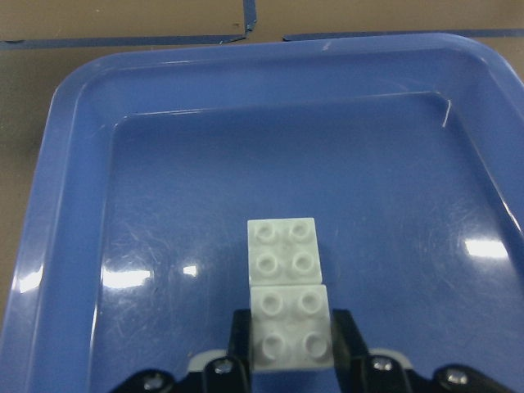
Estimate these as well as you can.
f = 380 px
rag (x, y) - Not in frame
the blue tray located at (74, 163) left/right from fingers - 4.3 inches to the left
